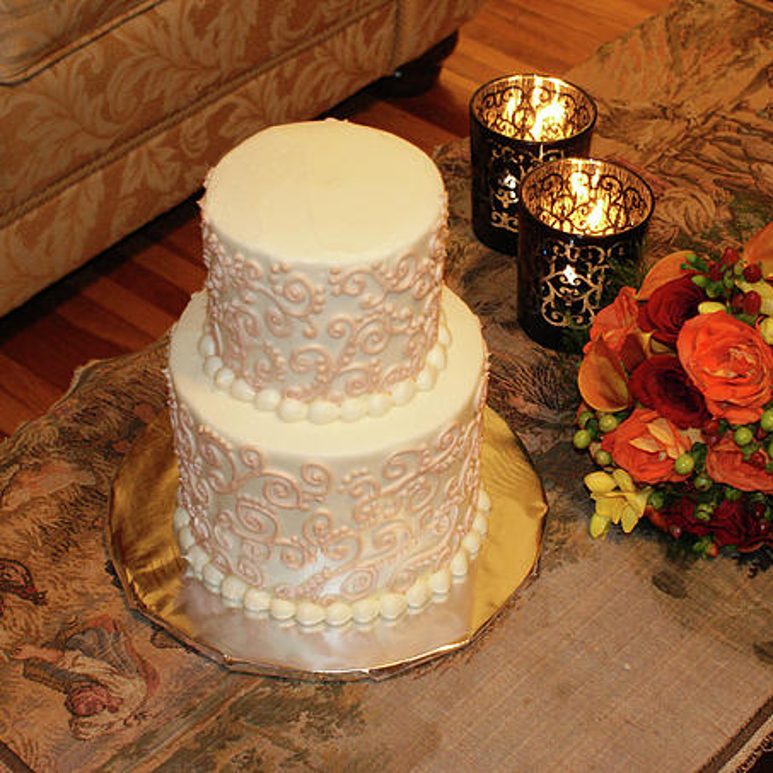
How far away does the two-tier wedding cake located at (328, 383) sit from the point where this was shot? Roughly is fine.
Approx. 850 mm.
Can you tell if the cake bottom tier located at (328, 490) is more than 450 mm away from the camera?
Yes.
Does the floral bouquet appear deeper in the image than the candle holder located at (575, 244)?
No.
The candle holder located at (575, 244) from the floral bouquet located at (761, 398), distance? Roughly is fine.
Approx. 187 mm.
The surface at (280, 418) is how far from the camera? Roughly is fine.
Approx. 857 mm.
